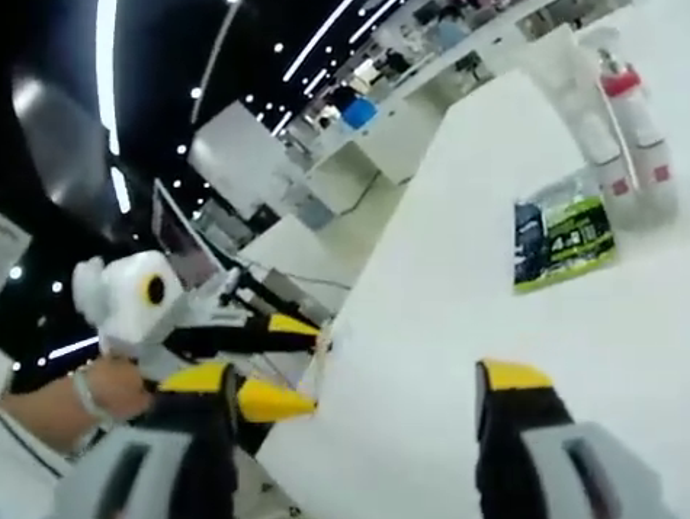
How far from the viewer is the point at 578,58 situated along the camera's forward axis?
0.147 metres

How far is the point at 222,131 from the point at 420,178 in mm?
4382

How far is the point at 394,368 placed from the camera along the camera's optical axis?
34.5 centimetres

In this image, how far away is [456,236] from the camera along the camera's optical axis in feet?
1.415

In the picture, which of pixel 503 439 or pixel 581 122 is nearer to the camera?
pixel 503 439

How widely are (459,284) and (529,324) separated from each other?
0.412 feet

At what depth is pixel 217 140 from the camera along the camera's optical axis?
4096 millimetres

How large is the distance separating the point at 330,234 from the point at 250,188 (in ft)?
5.002

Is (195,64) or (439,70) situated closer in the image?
(439,70)

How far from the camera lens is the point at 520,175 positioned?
1.276 feet

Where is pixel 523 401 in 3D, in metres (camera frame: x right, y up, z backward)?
(0.052, -0.044, -0.072)

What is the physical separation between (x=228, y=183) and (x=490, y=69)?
3956 mm

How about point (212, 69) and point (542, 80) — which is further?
point (212, 69)

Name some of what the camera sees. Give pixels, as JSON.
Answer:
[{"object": "bottles", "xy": [623, 125]}]

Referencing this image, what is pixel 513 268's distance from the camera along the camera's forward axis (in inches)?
11.80

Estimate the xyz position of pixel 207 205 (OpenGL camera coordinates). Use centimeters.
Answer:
(-246.7, 91.2, -497.8)

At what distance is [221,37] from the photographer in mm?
2481

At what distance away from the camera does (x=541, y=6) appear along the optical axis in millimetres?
1195
